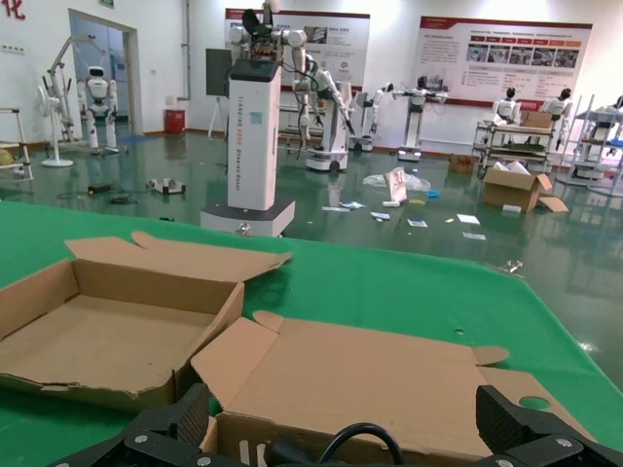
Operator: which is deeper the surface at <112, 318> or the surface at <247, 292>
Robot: The surface at <247, 292>
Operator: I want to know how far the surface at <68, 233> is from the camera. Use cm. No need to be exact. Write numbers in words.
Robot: Seventy-three centimetres
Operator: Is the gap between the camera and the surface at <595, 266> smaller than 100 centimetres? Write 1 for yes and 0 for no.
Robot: 0
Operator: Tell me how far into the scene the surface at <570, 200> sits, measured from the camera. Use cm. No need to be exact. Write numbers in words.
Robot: Five hundred two centimetres
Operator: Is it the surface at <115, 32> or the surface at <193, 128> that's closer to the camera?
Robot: The surface at <115, 32>
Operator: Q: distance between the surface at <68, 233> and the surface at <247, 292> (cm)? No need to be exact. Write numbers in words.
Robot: Forty-two centimetres
